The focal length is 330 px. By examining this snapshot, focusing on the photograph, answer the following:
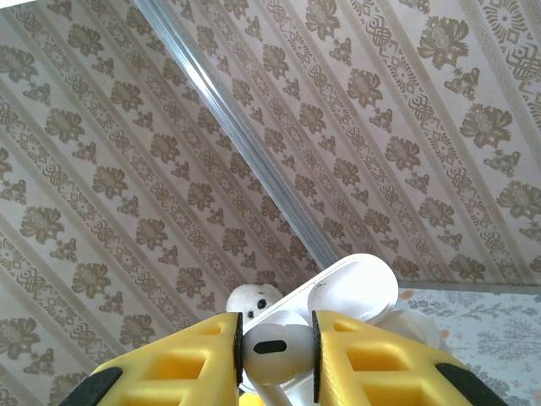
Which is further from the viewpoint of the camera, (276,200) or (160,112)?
(276,200)

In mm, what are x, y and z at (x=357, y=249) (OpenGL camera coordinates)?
(215, -118, -842)

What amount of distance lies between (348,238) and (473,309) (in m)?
0.32

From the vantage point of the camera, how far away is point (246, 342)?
8.9 centimetres

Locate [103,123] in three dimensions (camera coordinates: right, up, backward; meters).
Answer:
(-0.352, 0.165, -0.681)

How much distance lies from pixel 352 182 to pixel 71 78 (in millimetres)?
619

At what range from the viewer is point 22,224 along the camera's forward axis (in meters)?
0.58

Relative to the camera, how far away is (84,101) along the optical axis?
0.67 m

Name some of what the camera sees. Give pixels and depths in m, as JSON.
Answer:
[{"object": "open lid", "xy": [355, 288], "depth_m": 0.108}]

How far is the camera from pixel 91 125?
2.190ft

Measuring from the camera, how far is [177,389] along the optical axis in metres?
0.06

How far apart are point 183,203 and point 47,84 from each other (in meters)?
0.35

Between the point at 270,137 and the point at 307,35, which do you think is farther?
the point at 270,137

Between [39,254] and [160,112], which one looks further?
[160,112]

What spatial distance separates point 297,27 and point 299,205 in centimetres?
44.1

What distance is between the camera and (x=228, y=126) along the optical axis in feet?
2.71

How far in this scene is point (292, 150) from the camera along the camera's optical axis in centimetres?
77.7

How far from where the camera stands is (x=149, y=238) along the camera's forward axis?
695 mm
